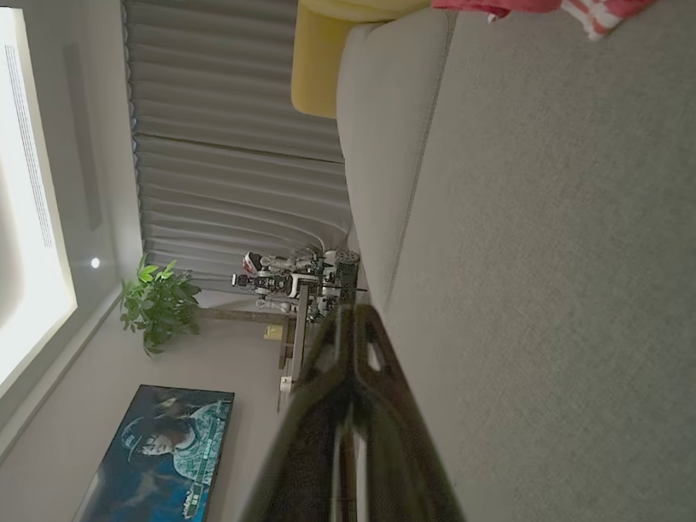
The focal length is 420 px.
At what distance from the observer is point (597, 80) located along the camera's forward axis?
0.181 metres

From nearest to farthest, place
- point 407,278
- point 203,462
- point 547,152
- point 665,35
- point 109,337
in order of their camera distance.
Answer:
point 665,35 < point 547,152 < point 407,278 < point 203,462 < point 109,337

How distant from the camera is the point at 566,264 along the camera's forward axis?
7.54 inches

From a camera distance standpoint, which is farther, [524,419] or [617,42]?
[524,419]

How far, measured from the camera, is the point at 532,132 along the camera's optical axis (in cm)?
22.4

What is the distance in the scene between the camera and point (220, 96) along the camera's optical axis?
3.490 metres

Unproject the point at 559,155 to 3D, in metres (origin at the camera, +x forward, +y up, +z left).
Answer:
(0.201, 0.051, -0.102)

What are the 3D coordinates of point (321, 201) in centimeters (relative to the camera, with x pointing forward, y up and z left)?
(395.4, 56.4, 24.6)

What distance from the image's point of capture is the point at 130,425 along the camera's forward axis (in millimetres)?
2990

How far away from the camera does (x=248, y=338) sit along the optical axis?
12.289 ft

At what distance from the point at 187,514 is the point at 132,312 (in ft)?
5.712

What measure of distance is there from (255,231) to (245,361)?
126.7 centimetres

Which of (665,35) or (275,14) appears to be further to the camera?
(275,14)

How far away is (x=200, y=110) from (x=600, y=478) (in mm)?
3894

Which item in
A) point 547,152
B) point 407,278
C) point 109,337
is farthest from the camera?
point 109,337

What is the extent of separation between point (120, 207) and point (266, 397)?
7.300ft

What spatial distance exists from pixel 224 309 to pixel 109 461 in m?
1.491

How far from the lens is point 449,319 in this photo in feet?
1.021

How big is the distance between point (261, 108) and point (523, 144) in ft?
11.922

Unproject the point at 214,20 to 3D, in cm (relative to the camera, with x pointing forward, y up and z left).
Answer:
(319.7, 188.2, 104.2)

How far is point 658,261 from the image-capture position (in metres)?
0.148

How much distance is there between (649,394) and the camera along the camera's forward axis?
15.1cm

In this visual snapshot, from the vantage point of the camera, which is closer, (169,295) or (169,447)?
(169,447)
